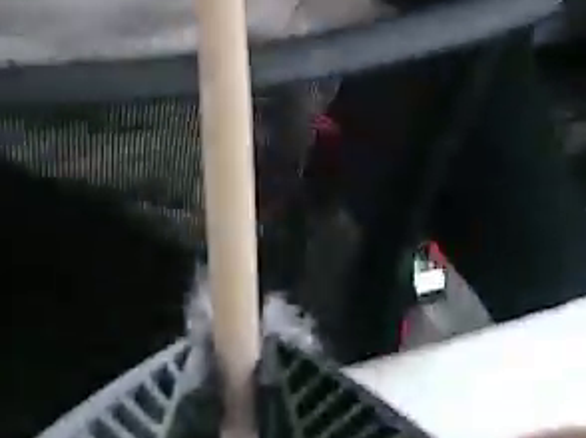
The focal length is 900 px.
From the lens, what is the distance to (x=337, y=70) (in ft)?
1.451

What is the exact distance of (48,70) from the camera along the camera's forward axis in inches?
16.11

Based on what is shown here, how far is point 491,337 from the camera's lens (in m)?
0.526

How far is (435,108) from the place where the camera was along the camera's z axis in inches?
20.98

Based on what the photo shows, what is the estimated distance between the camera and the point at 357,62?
44.6 cm

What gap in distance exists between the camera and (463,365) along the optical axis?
50.7 centimetres

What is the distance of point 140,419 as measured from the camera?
0.345ft

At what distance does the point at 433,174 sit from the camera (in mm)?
566

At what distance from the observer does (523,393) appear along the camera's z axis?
491mm
